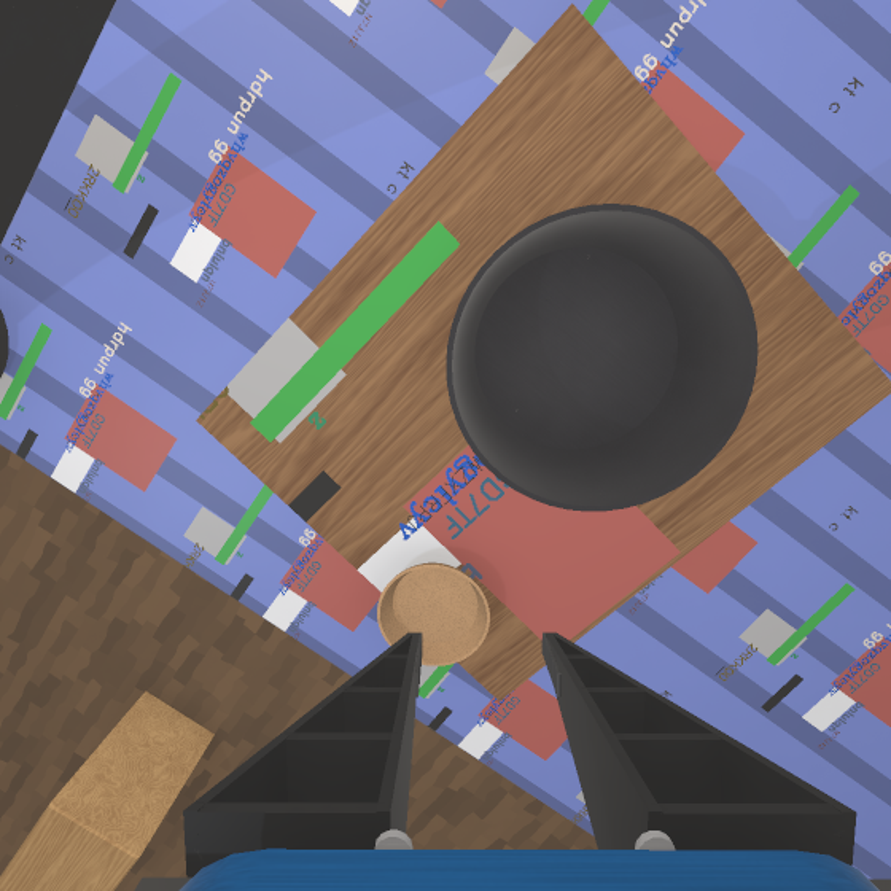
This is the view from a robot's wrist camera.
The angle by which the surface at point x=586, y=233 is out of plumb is 11°.
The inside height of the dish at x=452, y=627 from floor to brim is 1.4cm.
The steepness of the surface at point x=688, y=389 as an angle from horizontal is 78°.
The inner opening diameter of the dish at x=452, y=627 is 6.6cm.
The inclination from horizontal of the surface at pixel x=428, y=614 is 0°.
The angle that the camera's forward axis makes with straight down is 15°.
